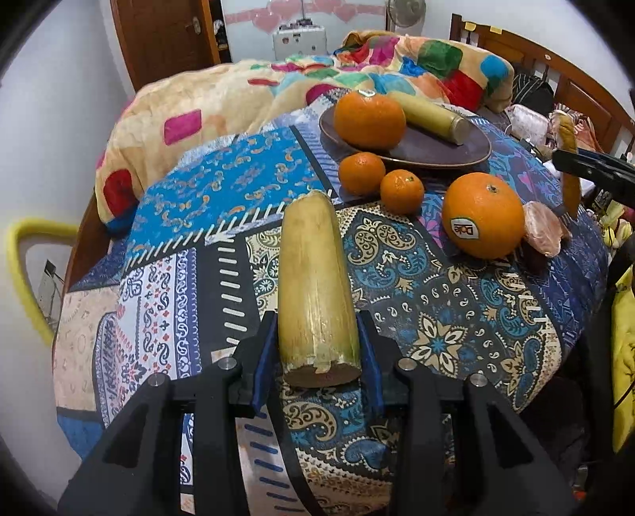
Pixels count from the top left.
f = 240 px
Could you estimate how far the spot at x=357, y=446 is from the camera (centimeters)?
Estimated at 8.7 centimeters.
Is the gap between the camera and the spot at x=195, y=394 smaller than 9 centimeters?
yes
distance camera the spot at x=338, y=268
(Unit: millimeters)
About 116 millimeters from the camera.
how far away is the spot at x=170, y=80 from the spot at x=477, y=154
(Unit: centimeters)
Looks like 77.9 centimeters.
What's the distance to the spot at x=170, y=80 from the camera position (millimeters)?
It's about 479 millimeters away.
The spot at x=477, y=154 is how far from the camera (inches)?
The depth is 7.6 inches.
